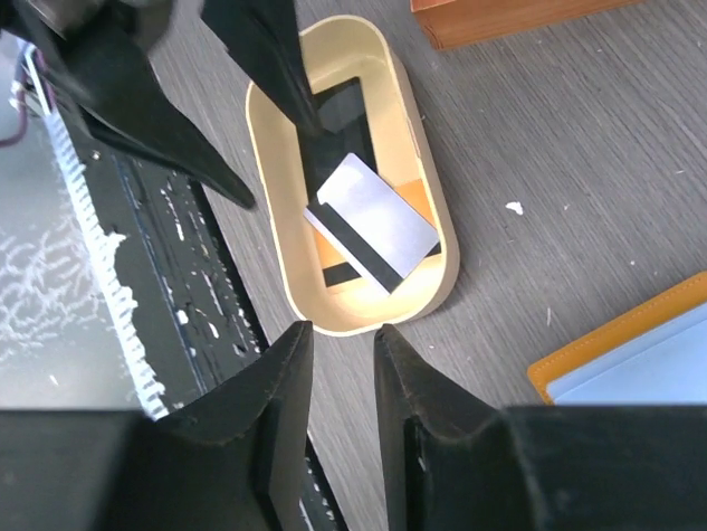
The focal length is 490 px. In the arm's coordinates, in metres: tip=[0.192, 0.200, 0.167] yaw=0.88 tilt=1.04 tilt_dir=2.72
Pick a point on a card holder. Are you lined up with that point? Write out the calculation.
Card holder: at (660, 357)
Going straight down, the gripper lands at: (451, 329)
Offset right in the picture: about 0.106 m
Offset up in the picture: about -0.014 m
Picture right, in the arm's axes = (cos(yaw), sin(yaw)) = (cos(0.88), sin(0.88)) = (0.637, 0.771)
Picture up, in the arm's axes = (-sin(yaw), cos(yaw)) = (-0.771, 0.637)
Move = offset right * picture right + offset up * picture up = 0.106 * (0.637, 0.771) + (-0.014) * (-0.771, 0.637) = (0.078, 0.073) m
Goal = tip + move = (0.192, 0.200) + (0.078, 0.073) = (0.270, 0.273) m
Length of the move = sqrt(0.078^2 + 0.073^2) = 0.107 m
Lined up (within 0.02 m)? 0.107 >= 0.02, so no
